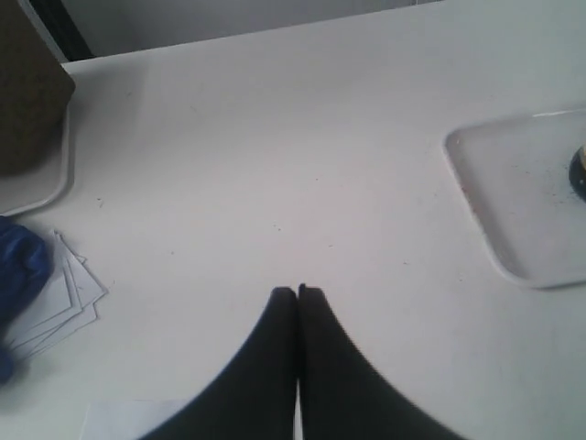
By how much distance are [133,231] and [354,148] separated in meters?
0.260

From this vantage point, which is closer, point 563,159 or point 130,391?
point 130,391

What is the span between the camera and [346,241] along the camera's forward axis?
1.446 ft

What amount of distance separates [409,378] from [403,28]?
468mm

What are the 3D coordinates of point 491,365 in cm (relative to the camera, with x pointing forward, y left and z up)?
(35.4, -15.5, -12.8)

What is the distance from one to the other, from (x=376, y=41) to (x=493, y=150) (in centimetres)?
23.7

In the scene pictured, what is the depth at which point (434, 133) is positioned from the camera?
509 millimetres

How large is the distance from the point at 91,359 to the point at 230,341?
0.126 m

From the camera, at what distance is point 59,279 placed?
0.459 meters

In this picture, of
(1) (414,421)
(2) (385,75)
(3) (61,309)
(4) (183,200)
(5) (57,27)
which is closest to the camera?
(1) (414,421)

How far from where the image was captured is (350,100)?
56.1 cm

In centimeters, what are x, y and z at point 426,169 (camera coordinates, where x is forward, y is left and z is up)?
(48.1, -14.3, 3.3)

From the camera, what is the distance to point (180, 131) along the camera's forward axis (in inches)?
22.52

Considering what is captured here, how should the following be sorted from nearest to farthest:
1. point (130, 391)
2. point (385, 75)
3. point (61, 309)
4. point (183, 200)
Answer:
point (130, 391) → point (61, 309) → point (183, 200) → point (385, 75)

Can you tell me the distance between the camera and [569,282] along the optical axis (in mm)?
382

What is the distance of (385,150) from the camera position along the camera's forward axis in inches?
19.88

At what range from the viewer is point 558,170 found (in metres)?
0.454

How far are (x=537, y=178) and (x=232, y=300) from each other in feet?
1.057

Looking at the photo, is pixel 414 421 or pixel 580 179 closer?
pixel 414 421

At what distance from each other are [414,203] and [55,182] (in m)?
0.417

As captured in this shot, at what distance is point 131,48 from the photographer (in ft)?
3.783

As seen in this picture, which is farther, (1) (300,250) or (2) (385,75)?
(2) (385,75)

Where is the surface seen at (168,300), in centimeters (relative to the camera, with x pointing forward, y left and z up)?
(42.9, 11.6, -9.5)
